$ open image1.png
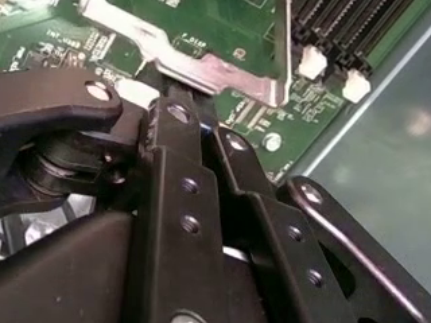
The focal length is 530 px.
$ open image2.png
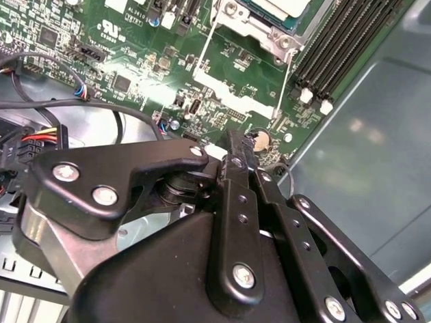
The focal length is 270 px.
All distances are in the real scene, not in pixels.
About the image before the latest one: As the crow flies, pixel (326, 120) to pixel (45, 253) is 172 mm.
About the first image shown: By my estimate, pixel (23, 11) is 177 mm from the camera.
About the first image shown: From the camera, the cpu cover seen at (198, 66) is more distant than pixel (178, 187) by 67 mm.
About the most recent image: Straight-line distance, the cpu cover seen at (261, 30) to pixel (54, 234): 183 mm.
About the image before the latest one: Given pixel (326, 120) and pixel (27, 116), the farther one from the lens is pixel (326, 120).
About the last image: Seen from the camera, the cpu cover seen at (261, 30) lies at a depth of 192 mm.
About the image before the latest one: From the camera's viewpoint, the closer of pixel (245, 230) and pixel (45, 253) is pixel (45, 253).
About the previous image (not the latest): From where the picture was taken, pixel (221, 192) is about 113 mm away.
